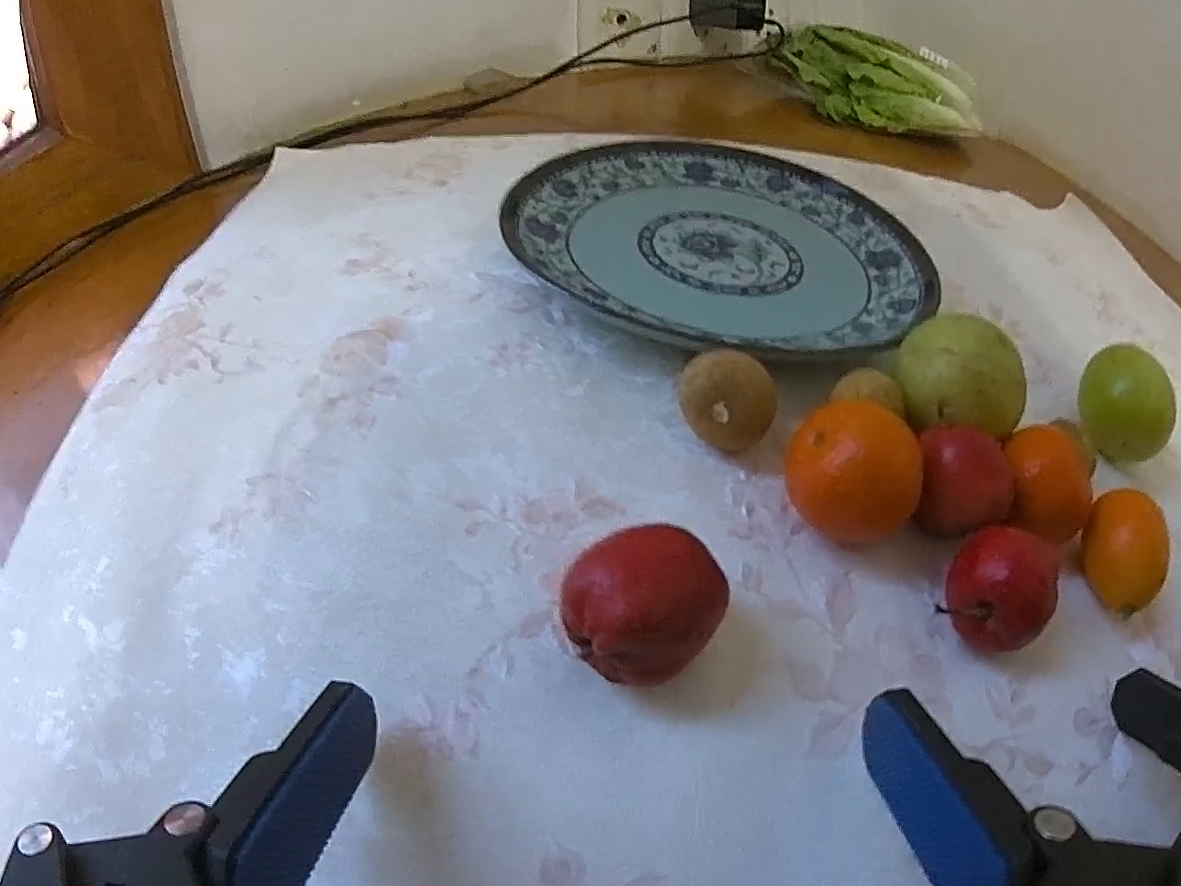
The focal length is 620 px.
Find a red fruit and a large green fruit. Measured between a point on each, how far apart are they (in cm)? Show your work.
Red fruit: pixel (648, 594), depth ≈ 10.7 cm
Large green fruit: pixel (959, 368), depth ≈ 14.7 cm
Offset across the image ≈ 10.5 cm
Depth offset = 14.7 − 10.7 = 4.0 cm
Total distance = √(offset across the image² + depth offset²) = √(10.5² + 4.0²) = 11.2 cm
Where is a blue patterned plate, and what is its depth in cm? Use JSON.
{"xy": [698, 247], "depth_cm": 22.8}
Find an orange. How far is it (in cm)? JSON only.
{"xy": [853, 463], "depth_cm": 13.3}
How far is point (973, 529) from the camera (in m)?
0.14
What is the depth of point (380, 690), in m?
0.12
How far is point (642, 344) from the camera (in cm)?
19.6
